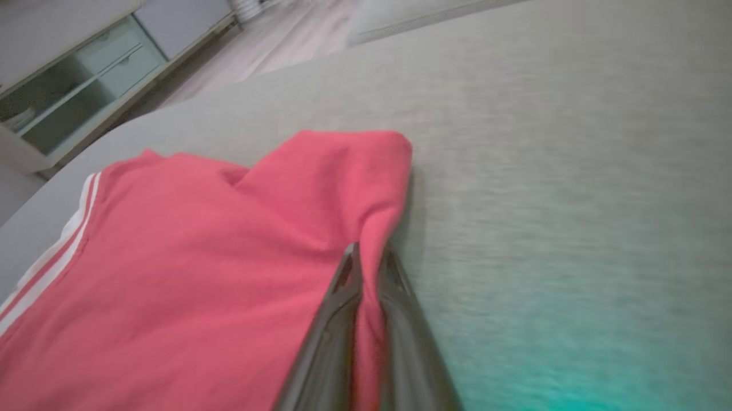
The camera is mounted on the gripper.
### What's the distance to the pale cabinet @ 86,73 from the camera position? Use a full sentence.
The distance between the lens and the pale cabinet @ 86,73 is 147.7 cm.

### Who's farther from the camera here, point 247,347 or the garment @ 199,257? Use a full sentence.
Out of point 247,347 and the garment @ 199,257, the one further from the camera is the garment @ 199,257.

### How far is point 309,353 from me, looking through this camera? Use a full sentence.
From the lens, point 309,353 is about 6.4 cm away.

### How far away from the viewer does point 156,174 sit? Use a full sentence.
In this image, the depth of point 156,174 is roughly 15.9 cm.

### What's the z-distance of point 629,152 from the camera? Use a full sentence.
Relative to the camera, point 629,152 sits at a depth of 9.7 cm.

### Which is at less depth: point 286,260 or point 615,260? Use a full sentence.
Depth-wise, of point 286,260 and point 615,260, the nearer is point 615,260.

### Roughly how far is point 309,353 from the pale cabinet @ 86,73 in the actual scene? Use a full sentence.
The pale cabinet @ 86,73 lies at a distance from point 309,353 of about 226.7 cm.

